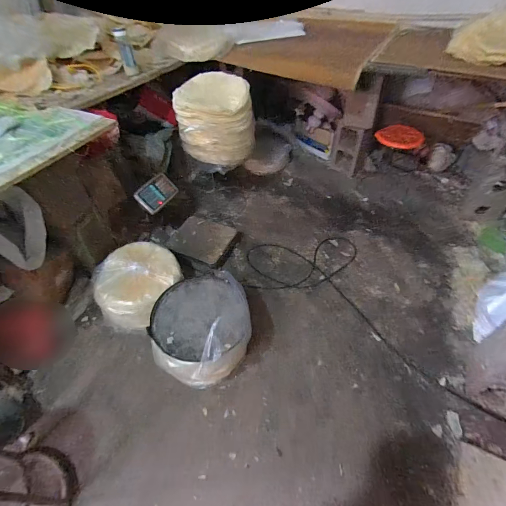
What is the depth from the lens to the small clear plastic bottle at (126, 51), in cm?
154.2
